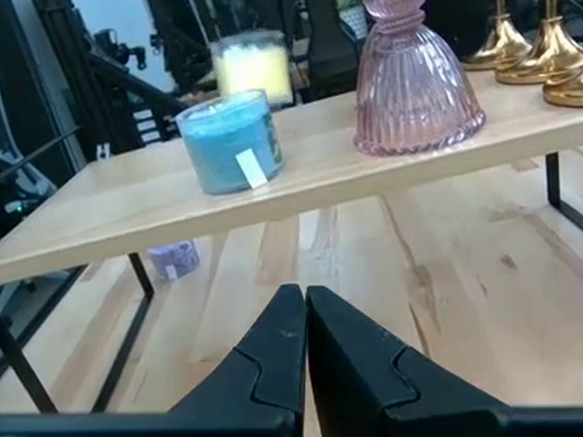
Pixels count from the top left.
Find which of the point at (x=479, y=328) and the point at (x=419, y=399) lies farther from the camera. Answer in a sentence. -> I think the point at (x=479, y=328).
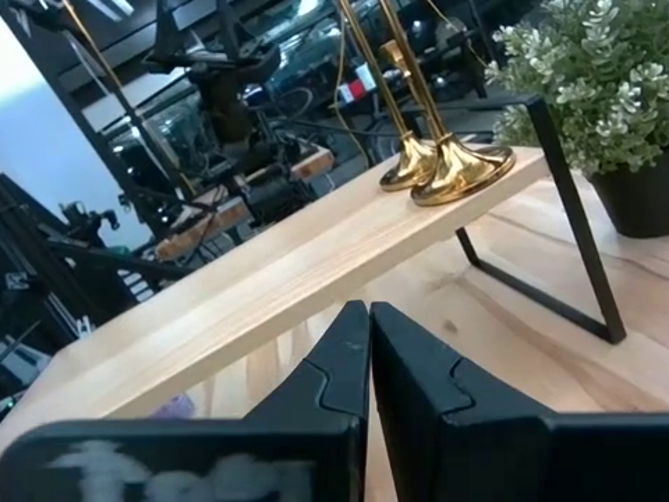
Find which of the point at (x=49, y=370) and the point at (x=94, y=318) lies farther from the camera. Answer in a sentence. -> I think the point at (x=94, y=318).
